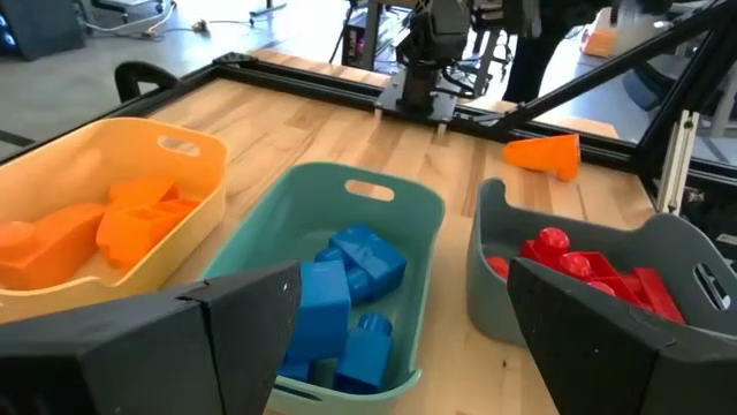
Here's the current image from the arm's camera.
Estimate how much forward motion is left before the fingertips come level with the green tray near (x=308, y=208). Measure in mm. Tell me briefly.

240 millimetres along the approach axis.

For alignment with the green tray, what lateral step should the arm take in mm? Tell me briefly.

Best guess: 72 millimetres to the left.

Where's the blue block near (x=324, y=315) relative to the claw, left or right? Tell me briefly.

Left, I think.

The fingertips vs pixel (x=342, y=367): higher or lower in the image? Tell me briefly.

The fingertips are higher in the image.

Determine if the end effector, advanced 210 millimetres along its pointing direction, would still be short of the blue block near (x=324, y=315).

No

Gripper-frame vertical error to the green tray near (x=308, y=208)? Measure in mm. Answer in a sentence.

The up/down offset of the green tray near (x=308, y=208) from the tool axis, in the end effector's frame, is 64 millimetres down.

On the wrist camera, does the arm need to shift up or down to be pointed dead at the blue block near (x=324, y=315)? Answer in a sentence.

It has to go down to point at the blue block near (x=324, y=315).

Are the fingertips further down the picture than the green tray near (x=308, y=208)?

Yes.

